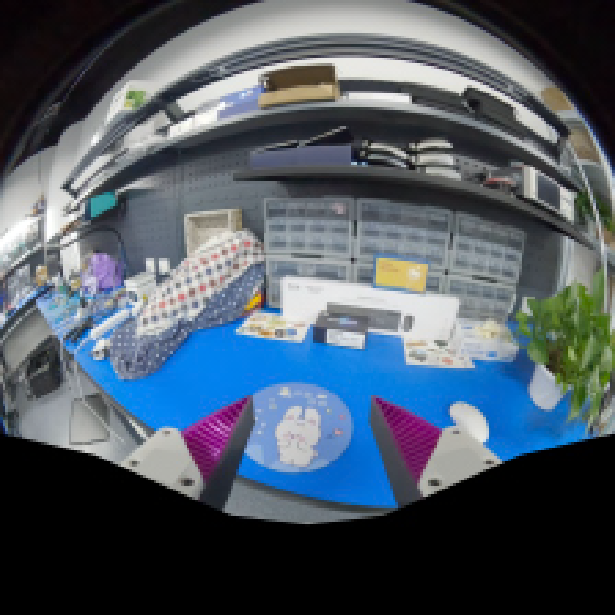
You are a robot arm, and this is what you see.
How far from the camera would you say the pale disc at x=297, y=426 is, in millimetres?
The distance between the lens and the pale disc at x=297, y=426 is 388 millimetres.

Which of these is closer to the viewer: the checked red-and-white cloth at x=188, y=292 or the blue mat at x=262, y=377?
Looking at the checked red-and-white cloth at x=188, y=292 and the blue mat at x=262, y=377, what sits nearer the lens is the blue mat.

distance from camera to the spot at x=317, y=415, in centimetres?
From the viewpoint of this photo, the spot at x=317, y=415 is 41.6 centimetres away.

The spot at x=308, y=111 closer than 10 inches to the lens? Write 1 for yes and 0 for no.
0

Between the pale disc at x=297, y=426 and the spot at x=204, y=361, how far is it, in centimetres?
The straight-line distance between the spot at x=204, y=361 and the pale disc at x=297, y=426 is 31.2 centimetres.

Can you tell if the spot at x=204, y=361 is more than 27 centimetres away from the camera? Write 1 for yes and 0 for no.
1

